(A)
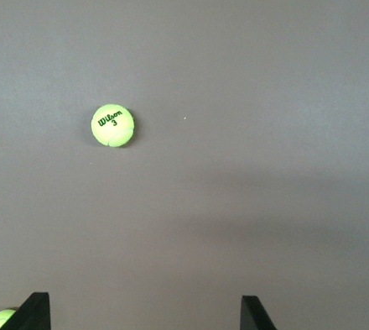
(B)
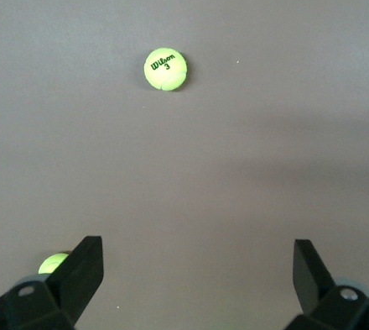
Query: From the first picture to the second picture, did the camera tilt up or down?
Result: down
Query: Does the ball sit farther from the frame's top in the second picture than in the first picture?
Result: no
